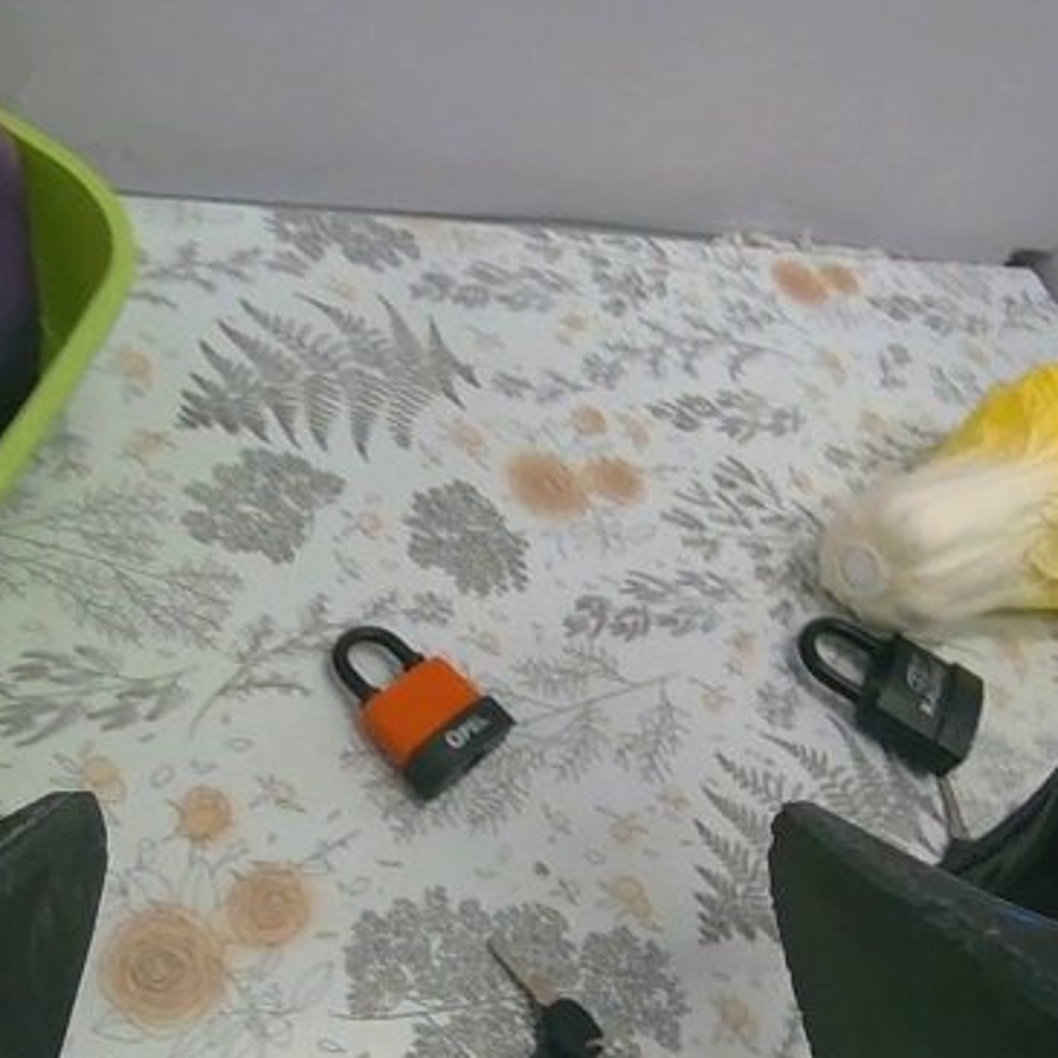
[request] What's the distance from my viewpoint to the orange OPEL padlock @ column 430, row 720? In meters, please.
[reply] Approximately 0.421 meters.
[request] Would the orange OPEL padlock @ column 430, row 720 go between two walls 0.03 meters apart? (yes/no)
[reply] No
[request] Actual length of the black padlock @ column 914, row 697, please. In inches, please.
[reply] About 3.4 inches.
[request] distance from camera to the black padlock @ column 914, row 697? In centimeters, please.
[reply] The depth is 51.7 centimeters.
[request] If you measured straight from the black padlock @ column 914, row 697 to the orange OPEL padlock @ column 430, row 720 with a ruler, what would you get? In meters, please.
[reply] They're about 0.240 meters apart.
